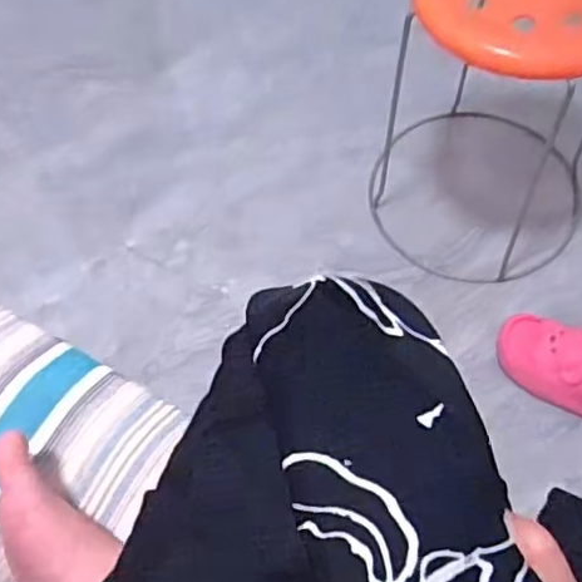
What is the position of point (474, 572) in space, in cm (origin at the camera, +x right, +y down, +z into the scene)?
(6.0, 9.2, 22.4)

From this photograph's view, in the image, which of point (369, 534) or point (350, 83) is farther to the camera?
point (350, 83)

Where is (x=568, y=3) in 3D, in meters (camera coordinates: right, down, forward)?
(0.328, -0.339, 0.858)

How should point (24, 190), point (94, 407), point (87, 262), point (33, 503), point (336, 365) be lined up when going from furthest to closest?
point (24, 190) → point (87, 262) → point (94, 407) → point (33, 503) → point (336, 365)

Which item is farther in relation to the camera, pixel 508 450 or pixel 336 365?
pixel 508 450

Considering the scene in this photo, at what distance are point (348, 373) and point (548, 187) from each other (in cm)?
112.1

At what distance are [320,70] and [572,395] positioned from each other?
822mm

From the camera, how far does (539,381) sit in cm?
102.5

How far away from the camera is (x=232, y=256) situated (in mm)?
1164

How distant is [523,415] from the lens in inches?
41.02

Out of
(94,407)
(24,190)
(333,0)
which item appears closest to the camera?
(94,407)

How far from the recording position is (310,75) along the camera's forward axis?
1447 millimetres

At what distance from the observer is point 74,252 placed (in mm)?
1225

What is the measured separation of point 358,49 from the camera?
1.470m

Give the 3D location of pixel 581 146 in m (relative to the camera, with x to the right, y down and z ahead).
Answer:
(0.487, -0.242, 1.204)

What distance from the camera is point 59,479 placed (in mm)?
494

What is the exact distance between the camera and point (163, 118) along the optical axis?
1.410 m

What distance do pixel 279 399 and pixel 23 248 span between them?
1.105 meters

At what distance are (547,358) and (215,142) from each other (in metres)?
0.736

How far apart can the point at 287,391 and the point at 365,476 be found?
0.142 feet

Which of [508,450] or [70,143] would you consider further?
[70,143]

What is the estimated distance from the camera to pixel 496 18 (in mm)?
870

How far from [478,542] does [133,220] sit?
1102 mm
